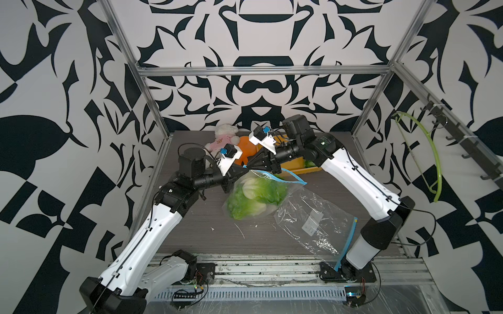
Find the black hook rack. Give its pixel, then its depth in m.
(474, 149), 0.561 m
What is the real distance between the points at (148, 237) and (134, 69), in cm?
82.4
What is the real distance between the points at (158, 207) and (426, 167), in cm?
95.4
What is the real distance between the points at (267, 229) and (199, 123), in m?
0.74
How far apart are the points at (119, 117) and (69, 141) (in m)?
0.27
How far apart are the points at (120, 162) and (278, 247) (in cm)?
76.6
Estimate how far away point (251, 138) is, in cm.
56.6
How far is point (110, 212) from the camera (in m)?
0.78
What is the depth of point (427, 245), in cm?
77.1
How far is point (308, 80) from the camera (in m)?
1.01
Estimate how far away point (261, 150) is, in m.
0.62
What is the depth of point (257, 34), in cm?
84.9
